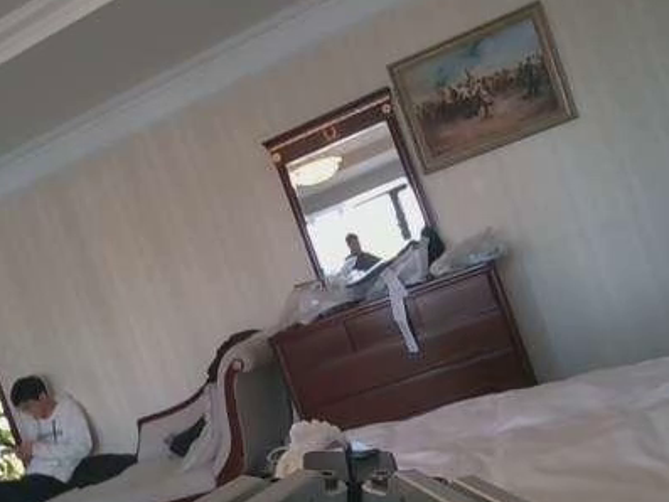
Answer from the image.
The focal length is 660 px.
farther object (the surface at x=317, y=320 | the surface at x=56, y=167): surface at x=56, y=167
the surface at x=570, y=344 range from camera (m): 3.5
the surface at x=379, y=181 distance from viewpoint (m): 3.6
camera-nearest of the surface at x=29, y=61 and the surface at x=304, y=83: surface at x=29, y=61
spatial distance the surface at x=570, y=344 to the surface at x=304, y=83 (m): 2.0
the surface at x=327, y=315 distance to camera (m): 3.3
